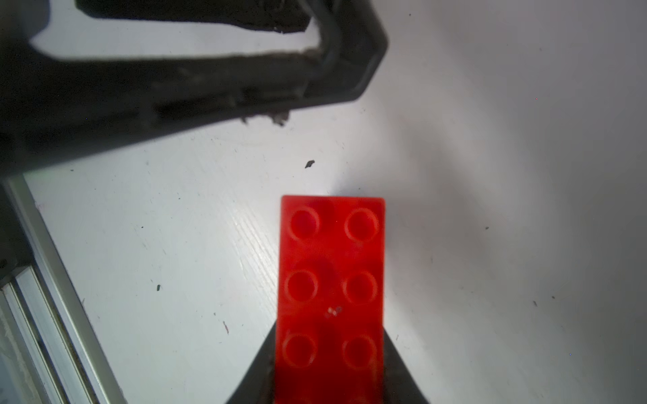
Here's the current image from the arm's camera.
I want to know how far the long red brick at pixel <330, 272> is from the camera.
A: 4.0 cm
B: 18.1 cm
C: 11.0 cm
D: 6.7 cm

D

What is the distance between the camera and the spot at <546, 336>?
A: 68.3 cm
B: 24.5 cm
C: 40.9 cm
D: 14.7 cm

D

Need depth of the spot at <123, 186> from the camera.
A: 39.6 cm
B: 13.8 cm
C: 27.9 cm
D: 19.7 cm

D

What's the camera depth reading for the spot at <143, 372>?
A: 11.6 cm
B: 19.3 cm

B

